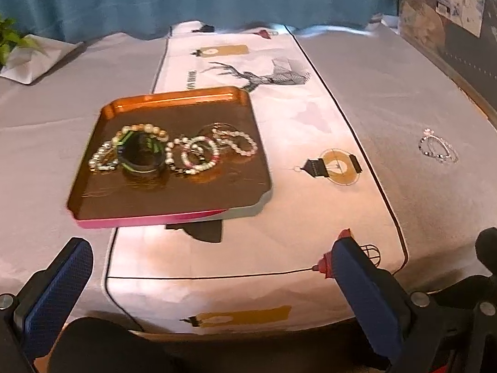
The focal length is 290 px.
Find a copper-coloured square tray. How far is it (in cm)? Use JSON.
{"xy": [103, 198], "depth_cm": 34.7}
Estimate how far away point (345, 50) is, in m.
0.598
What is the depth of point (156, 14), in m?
0.678
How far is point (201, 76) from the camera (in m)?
0.548
